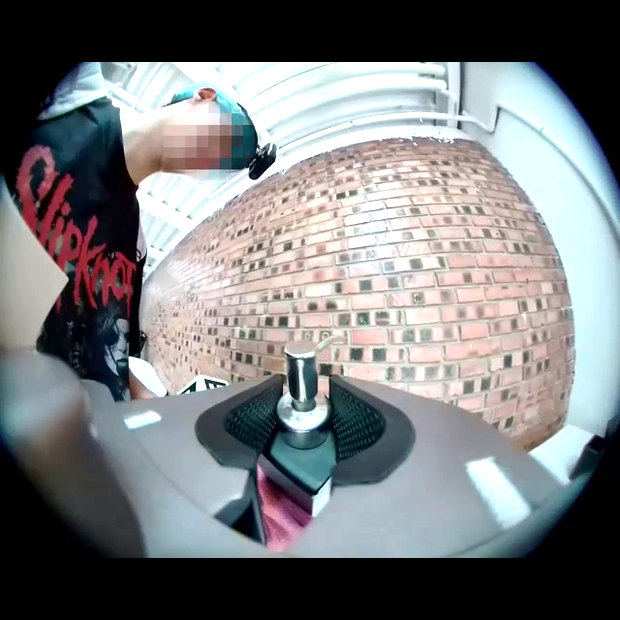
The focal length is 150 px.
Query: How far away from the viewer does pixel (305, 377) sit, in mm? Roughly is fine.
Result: 84
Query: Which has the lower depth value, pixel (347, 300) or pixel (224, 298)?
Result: pixel (347, 300)
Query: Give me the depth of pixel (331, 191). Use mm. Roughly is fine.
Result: 670
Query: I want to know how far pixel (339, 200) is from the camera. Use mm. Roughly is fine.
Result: 638
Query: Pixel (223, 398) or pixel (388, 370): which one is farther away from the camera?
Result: pixel (388, 370)
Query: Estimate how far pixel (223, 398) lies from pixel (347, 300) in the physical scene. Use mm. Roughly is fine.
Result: 510
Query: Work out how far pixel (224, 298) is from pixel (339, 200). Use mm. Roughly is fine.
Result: 867
